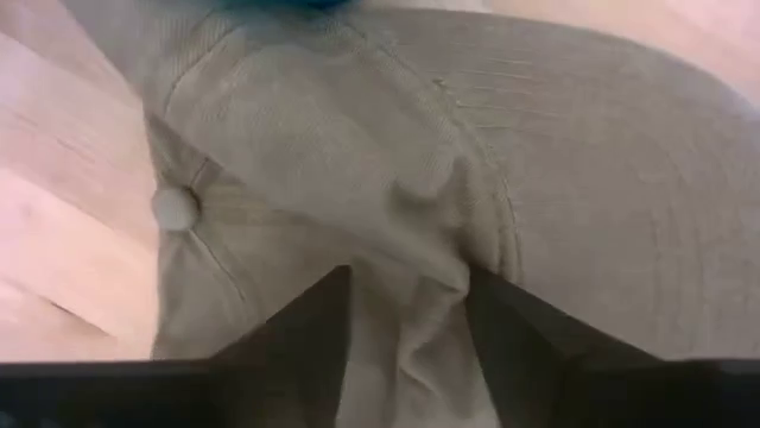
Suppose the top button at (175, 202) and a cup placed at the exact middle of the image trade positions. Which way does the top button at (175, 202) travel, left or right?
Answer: right
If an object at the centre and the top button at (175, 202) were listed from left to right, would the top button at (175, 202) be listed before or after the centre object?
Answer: before
